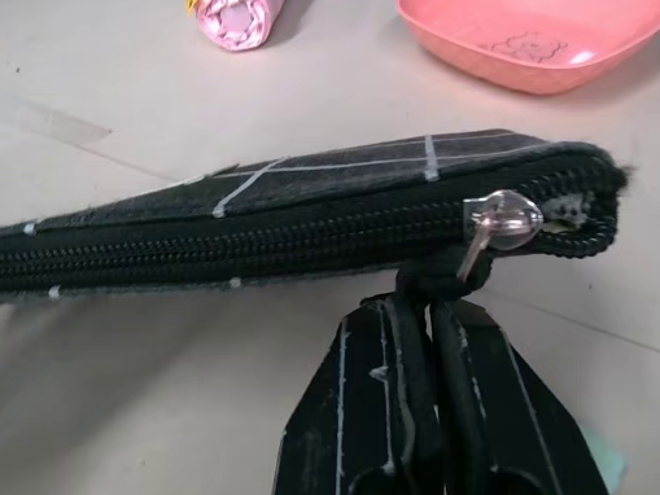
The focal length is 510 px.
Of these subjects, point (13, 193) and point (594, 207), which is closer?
point (594, 207)

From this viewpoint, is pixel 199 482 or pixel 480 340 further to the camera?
pixel 199 482

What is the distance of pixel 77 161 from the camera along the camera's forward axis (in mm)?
281

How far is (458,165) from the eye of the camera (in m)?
0.081

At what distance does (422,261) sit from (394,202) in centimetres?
1.0

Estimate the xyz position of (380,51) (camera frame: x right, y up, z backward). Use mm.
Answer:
(33, 128, -332)

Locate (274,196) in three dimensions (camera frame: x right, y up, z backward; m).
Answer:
(-0.010, 0.009, -0.090)

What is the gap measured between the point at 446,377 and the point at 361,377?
12 mm

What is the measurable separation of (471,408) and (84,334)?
0.171m

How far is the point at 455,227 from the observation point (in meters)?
0.078

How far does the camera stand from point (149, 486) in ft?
0.502

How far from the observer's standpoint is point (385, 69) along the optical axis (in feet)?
1.037

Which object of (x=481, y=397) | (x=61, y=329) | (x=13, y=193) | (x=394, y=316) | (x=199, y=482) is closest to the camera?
(x=481, y=397)

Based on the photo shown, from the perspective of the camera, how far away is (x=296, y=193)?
0.087 meters

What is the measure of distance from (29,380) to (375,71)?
0.243 metres

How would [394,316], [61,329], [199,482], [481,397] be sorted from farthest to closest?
1. [61,329]
2. [199,482]
3. [394,316]
4. [481,397]

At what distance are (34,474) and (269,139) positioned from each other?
0.182m

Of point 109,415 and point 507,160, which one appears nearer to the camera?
point 507,160

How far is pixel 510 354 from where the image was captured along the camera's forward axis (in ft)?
0.237

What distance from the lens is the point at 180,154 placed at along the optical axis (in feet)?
0.900

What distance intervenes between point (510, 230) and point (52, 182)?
261 millimetres

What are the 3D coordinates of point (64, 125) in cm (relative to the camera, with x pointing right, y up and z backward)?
(-15.6, 7.2, -30.9)

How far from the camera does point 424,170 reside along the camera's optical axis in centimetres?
8.4
